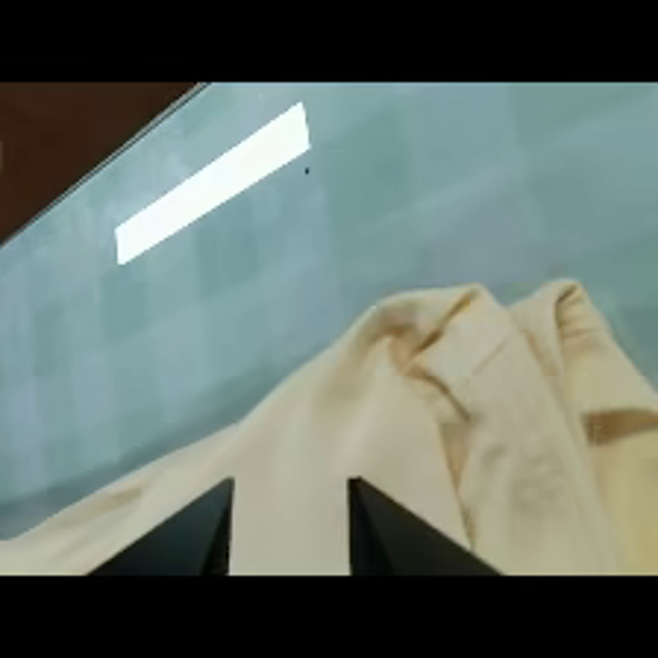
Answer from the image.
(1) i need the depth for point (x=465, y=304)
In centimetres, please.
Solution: Roughly 22.6 centimetres.
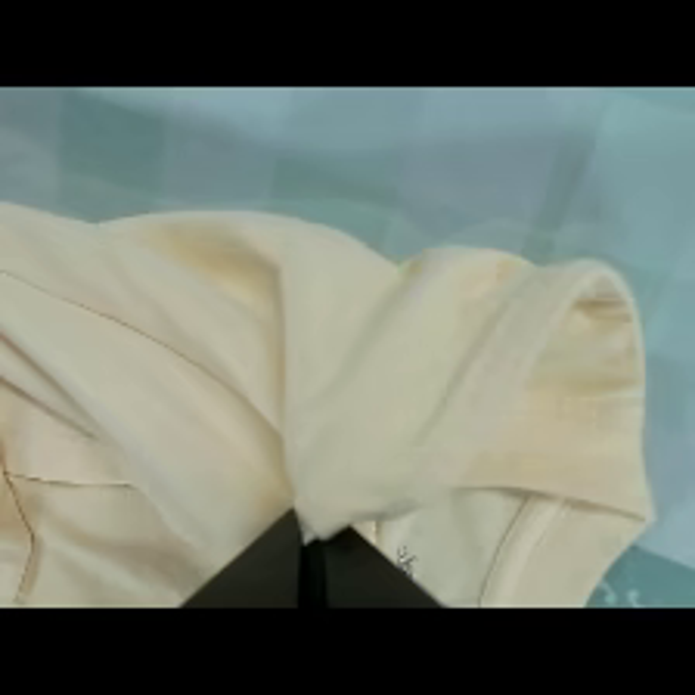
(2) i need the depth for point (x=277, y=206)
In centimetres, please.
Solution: Roughly 22.7 centimetres.
